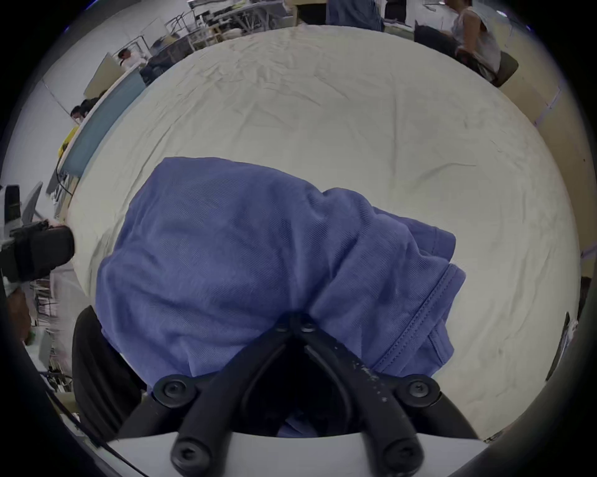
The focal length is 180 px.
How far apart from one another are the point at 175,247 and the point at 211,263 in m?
0.032

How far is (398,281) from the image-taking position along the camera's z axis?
3.55 inches

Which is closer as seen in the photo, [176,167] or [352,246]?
[352,246]

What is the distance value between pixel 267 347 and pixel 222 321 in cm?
3.8

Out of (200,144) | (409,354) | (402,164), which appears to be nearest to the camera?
(409,354)

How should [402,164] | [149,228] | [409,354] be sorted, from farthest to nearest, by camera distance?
[402,164], [149,228], [409,354]

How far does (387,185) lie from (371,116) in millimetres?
90

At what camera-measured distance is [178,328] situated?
0.279 ft

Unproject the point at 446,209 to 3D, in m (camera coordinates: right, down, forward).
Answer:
(0.121, -0.024, 0.111)

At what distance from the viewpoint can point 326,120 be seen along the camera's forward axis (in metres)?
0.149

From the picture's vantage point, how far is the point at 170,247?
0.095 m

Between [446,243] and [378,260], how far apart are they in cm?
6.2

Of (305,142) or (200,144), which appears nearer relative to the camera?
(305,142)

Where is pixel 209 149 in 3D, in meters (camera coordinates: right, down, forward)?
(-0.097, -0.098, 0.160)

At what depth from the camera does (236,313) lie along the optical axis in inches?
3.54

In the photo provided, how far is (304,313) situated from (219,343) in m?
0.055

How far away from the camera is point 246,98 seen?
0.594 feet

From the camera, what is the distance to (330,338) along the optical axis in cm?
7.3

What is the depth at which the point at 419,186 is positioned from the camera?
119 mm

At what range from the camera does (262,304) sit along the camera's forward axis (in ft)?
0.298

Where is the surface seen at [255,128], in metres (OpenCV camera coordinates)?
(-0.045, -0.117, 0.159)

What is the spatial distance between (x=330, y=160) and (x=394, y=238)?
0.084 meters

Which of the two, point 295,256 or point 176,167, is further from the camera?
point 176,167
